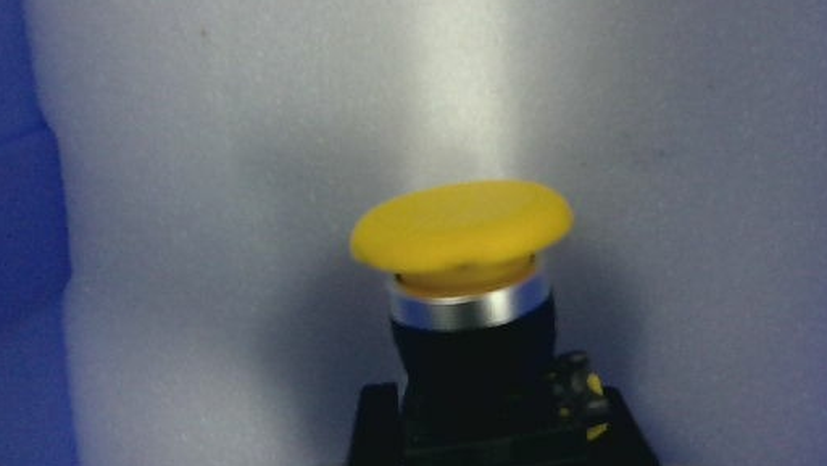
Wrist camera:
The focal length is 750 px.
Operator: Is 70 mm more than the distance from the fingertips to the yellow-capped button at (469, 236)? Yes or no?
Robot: yes
